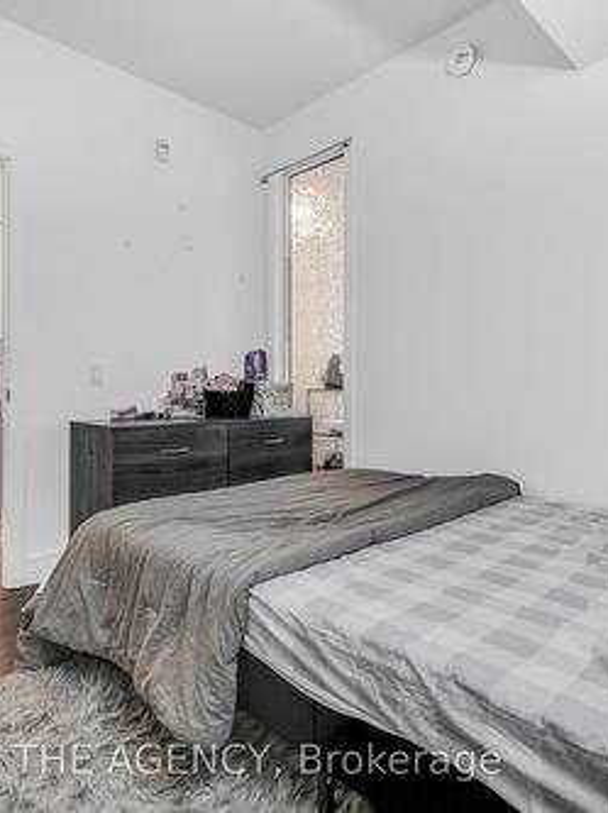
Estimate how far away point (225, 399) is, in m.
3.225
